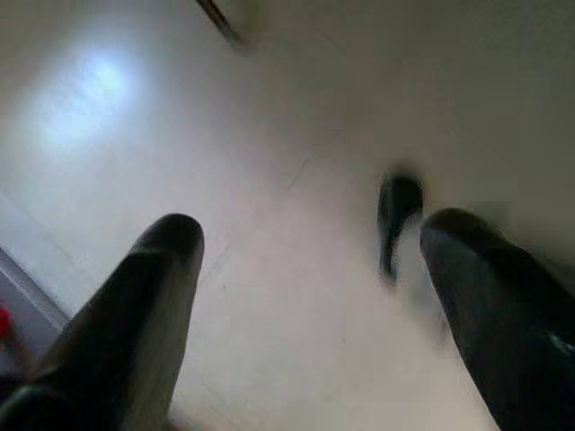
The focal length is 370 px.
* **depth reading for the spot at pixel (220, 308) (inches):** 24.6
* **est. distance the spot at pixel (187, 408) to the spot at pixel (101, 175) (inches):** 17.4
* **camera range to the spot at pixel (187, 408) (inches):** 25.6
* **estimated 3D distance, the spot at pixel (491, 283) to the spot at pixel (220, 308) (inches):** 23.5
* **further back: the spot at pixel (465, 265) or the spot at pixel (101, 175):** spot at pixel (101, 175)
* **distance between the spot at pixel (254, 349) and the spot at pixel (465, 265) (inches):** 23.8
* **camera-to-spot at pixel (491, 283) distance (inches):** 2.8
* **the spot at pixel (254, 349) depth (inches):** 24.9
